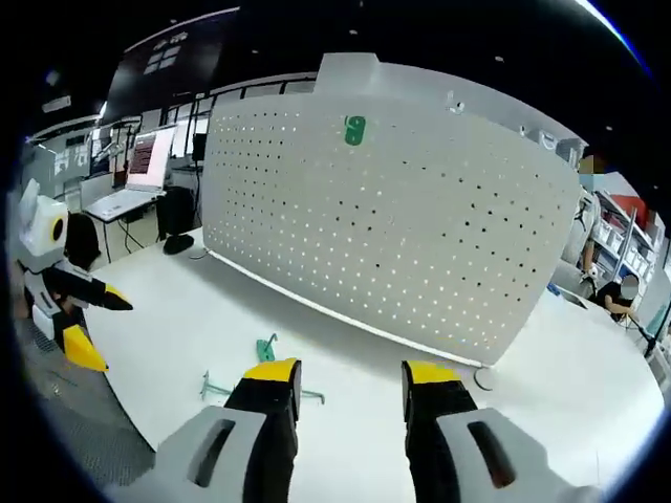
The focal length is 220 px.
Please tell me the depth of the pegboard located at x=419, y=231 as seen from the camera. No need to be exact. About 294 millimetres.
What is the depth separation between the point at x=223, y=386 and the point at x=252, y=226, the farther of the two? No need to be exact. Roughly 191 millimetres.
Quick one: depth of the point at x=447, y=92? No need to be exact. About 1934 millimetres.
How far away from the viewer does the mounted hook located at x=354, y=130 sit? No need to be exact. Depth: 276 millimetres.
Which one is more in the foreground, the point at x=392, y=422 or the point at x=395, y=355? The point at x=392, y=422 is nearer.
